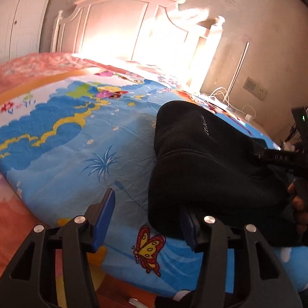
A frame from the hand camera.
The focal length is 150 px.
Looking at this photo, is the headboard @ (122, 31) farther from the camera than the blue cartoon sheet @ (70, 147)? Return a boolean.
True
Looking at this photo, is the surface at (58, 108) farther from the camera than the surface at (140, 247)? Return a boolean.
True
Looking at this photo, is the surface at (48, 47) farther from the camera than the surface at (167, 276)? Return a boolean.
True
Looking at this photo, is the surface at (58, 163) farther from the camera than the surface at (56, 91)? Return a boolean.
False
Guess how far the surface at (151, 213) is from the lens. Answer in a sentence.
I'd estimate 11.3 centimeters.
